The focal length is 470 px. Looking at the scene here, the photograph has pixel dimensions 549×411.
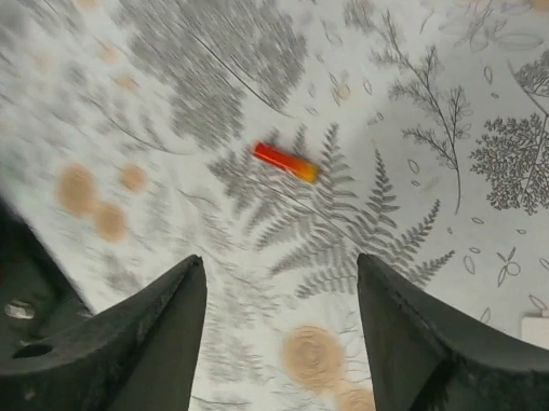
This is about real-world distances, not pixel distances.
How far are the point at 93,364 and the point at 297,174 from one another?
0.710 ft

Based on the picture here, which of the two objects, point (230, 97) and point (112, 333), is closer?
point (112, 333)

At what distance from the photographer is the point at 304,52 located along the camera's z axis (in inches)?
10.87

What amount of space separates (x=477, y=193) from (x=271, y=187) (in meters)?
0.117

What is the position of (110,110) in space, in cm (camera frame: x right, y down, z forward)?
(-11.8, -6.9, 33.9)

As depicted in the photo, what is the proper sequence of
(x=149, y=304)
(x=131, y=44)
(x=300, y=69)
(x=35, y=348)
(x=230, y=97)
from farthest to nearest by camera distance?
(x=131, y=44) > (x=230, y=97) > (x=300, y=69) > (x=149, y=304) > (x=35, y=348)

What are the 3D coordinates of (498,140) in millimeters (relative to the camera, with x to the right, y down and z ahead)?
(114, -33, 235)

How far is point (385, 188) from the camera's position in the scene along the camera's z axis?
26.0 centimetres

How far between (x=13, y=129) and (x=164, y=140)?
0.152 m

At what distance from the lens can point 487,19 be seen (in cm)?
23.4

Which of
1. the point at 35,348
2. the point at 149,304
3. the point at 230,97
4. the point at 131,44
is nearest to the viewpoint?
the point at 35,348

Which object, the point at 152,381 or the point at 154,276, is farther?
the point at 154,276

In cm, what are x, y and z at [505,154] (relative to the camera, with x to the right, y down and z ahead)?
(11.7, -2.6, 23.4)

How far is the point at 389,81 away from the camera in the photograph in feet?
0.841

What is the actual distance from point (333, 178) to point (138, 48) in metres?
0.168

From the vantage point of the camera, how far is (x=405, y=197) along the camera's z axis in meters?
0.255

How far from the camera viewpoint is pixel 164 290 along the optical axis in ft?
0.355

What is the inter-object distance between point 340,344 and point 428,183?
0.106m

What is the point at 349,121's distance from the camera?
0.267 metres

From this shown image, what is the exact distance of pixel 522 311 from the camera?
23.3cm

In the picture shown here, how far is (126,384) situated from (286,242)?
0.211 m

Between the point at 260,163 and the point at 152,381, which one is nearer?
the point at 152,381

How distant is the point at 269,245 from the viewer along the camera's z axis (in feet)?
0.955
